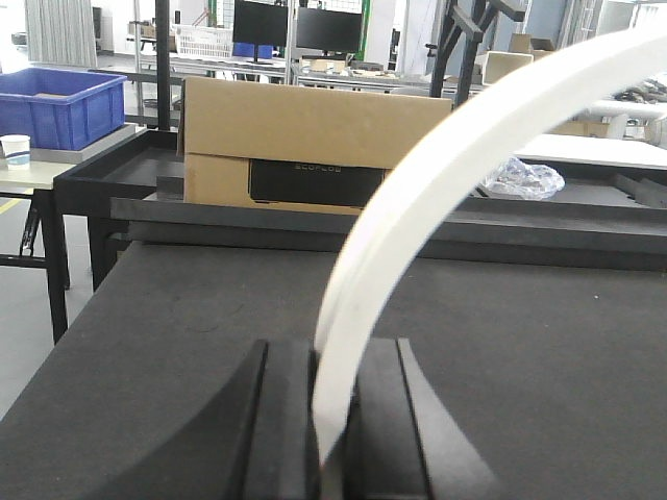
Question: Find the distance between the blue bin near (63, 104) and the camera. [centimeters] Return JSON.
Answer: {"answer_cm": 133.6}

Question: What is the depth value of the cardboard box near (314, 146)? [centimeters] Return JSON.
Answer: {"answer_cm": 88.1}

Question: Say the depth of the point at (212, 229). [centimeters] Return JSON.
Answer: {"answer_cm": 90.2}

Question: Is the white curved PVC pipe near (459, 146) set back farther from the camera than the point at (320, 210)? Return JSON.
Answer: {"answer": false}

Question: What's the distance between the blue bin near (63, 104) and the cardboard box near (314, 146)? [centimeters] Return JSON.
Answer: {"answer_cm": 81.3}

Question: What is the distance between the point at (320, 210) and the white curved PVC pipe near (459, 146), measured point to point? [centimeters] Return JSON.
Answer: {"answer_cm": 83.9}

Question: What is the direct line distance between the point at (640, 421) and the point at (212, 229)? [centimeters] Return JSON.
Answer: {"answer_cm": 67.1}

